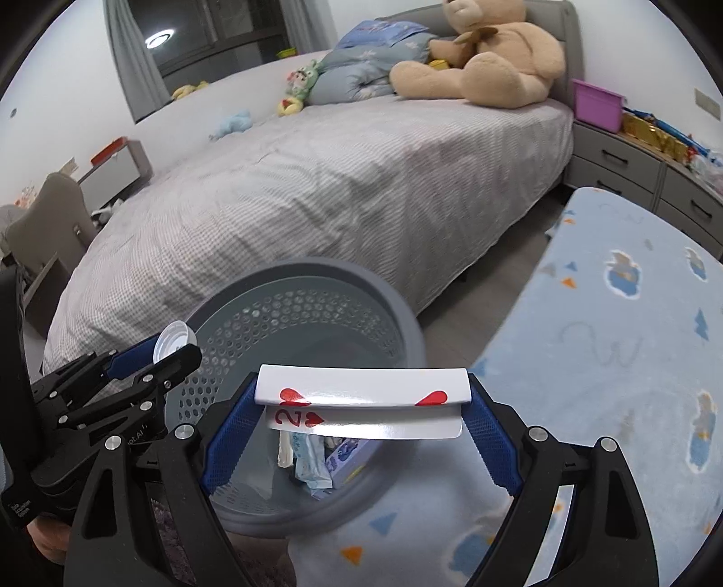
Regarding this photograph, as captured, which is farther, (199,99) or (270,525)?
(199,99)

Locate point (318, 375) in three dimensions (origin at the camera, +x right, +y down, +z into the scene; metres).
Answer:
(-0.017, 0.029, 0.107)

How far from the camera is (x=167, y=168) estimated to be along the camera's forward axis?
1.169 metres

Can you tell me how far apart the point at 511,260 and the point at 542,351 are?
0.796 metres

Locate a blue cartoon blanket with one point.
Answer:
(633,339)

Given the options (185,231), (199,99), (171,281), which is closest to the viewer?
(171,281)

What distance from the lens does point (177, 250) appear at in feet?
1.057

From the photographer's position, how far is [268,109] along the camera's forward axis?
1.373 metres

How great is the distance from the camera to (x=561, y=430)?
0.144 metres

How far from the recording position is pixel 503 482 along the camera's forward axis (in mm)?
63

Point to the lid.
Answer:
(174, 339)

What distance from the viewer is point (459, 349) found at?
2.255ft

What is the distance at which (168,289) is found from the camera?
12.08 inches

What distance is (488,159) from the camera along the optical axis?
1.775ft

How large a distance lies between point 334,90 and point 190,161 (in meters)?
0.771

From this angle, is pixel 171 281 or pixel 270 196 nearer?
pixel 171 281

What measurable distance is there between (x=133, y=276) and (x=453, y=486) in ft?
1.471

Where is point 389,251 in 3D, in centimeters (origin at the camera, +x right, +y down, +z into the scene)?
(4.9, -9.1, 49.1)

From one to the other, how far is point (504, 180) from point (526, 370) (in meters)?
0.629
